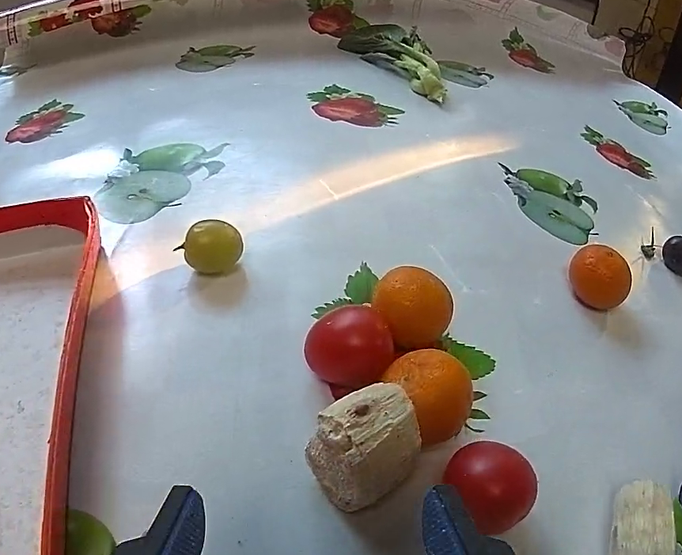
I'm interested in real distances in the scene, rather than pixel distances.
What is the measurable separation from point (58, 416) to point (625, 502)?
8.10 inches

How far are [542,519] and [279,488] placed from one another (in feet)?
0.326

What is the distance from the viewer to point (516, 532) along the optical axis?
150mm

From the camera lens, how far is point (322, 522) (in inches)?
5.81

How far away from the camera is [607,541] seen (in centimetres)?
14.9

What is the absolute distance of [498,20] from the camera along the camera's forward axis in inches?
23.41

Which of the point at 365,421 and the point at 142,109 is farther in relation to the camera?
the point at 142,109

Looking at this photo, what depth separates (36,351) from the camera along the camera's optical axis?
7.25 inches

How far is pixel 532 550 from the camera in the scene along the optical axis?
0.145 meters

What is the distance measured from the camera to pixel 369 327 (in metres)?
0.181

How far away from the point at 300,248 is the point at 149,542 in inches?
7.15

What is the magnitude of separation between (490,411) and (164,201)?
21.0cm

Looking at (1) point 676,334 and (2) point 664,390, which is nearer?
(2) point 664,390

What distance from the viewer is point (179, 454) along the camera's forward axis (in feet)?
0.525

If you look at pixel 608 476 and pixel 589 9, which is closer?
pixel 608 476

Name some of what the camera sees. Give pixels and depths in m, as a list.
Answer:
- tomato (493, 486): 0.138 m
- orange (436, 395): 0.160 m

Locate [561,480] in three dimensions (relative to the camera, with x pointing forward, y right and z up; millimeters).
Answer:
(168, 90, -76)

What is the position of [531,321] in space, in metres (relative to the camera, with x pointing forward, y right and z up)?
(0.230, 0.095, -0.019)
